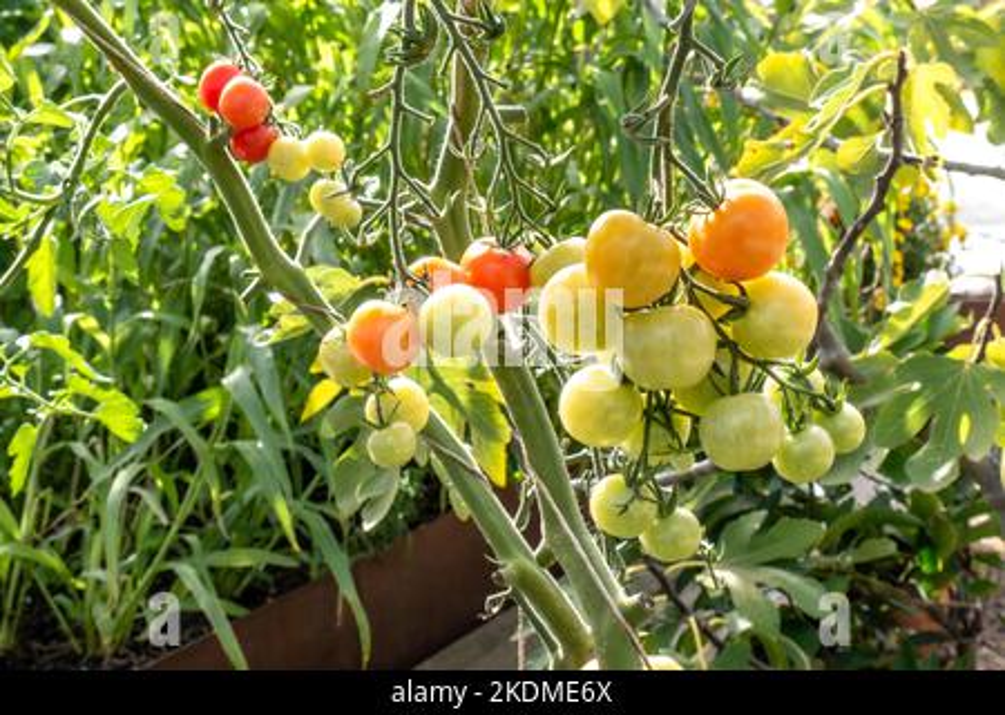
<question>How far away from the viewer does the ripening tomato @ (740, 233) sit?
A: 37 inches B: 22 inches</question>
<answer>B: 22 inches</answer>
<question>delta depth the red tomato @ (499, 273) vs the green tomato @ (666, 347)?
A: 6 inches B: 2 inches C: 4 inches D: 1 inch</question>
<answer>C: 4 inches</answer>
<question>Estimate depth: pixel (619, 329).
A: 22 inches B: 65 inches C: 38 inches</question>
<answer>A: 22 inches</answer>
